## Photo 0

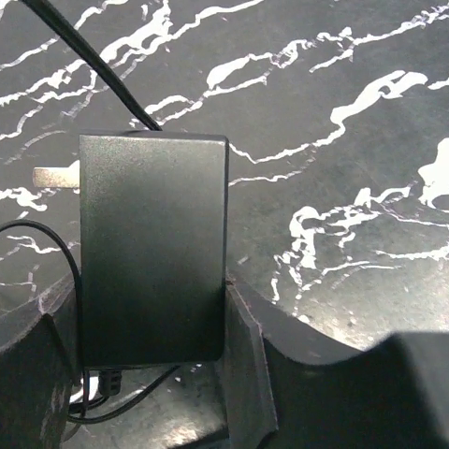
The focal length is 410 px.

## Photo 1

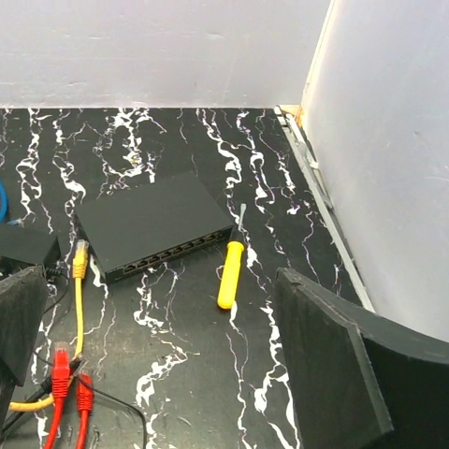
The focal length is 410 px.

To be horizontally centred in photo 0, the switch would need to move right.
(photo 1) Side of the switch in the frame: left.
